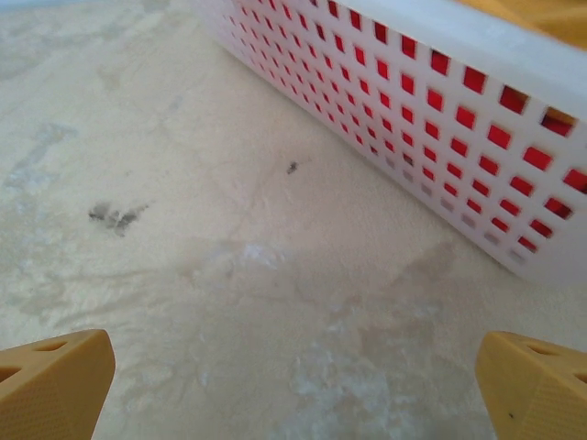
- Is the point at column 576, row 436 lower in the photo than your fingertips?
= yes
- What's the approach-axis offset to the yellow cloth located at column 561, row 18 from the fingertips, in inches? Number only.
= 5.7
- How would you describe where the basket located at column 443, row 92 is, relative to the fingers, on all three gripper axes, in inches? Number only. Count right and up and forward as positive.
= (1.5, 2.3, 1.3)
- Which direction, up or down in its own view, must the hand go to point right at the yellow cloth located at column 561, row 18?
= up
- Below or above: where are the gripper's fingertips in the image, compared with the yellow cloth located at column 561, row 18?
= below
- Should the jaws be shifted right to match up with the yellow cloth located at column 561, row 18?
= yes
